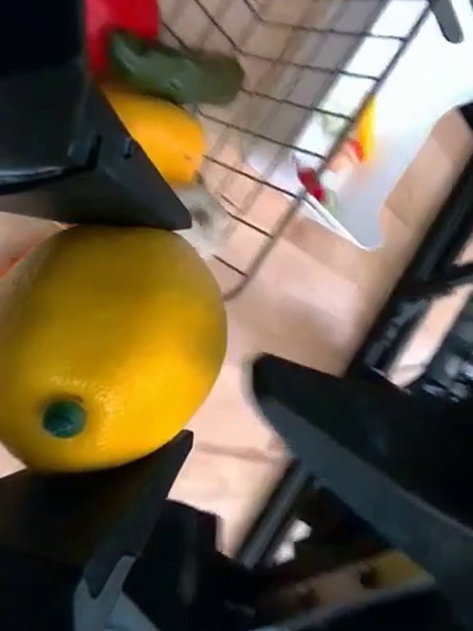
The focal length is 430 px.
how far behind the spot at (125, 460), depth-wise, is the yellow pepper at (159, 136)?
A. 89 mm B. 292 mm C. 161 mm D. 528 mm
C
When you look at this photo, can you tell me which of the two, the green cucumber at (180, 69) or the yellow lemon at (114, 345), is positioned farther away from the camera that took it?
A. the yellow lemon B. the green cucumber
B
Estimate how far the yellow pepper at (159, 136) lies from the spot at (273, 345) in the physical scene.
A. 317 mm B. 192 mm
A
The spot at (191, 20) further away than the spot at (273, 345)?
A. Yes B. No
B
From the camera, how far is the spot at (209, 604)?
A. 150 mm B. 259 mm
A
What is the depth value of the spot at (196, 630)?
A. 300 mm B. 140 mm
B
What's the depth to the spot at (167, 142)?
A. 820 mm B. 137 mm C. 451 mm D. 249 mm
D
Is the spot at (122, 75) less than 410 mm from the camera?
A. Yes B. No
A
